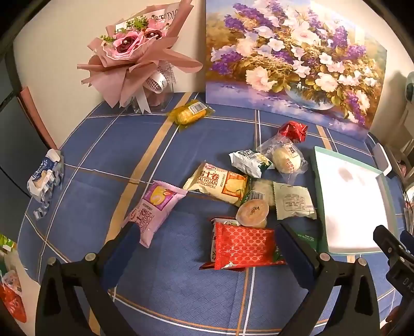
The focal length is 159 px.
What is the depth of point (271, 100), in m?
0.384
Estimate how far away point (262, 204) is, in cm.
21.1
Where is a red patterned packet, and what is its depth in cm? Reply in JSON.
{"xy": [243, 244], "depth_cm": 18.6}
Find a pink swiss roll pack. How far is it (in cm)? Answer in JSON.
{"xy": [153, 210], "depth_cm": 21.5}
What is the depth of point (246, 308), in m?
0.159
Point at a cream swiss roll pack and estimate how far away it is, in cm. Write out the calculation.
Pixel: (220, 184)
Edges: (192, 175), (246, 191)
Apparent span = √((246 − 192)² + (191 − 175)²) = 56 px
True span ≈ 9.1 cm
Distance from the camera = focal length × true span ÷ apparent span = 159 × 9.1 ÷ 56 = 25.8 cm
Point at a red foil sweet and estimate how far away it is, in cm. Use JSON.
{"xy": [293, 131], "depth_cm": 29.6}
